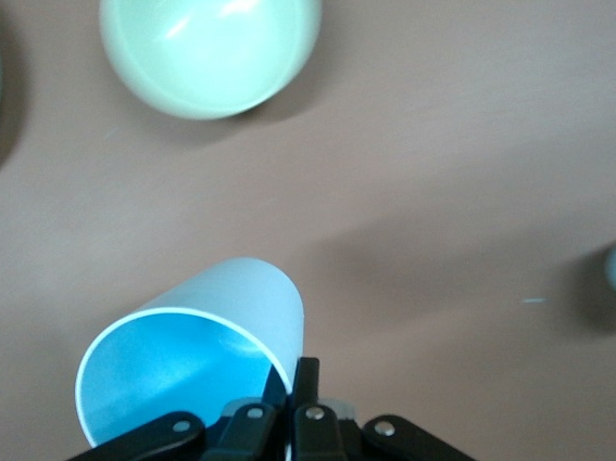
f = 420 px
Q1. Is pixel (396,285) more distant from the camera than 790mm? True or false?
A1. False

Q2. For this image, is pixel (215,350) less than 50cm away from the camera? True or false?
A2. True

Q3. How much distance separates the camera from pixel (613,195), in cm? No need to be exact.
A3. About 35cm.

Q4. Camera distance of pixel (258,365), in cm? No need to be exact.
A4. The camera is 21cm from pixel (258,365).

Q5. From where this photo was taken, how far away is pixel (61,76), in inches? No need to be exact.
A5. I'd estimate 13in.

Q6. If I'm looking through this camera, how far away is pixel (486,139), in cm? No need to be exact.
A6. Maybe 34cm.

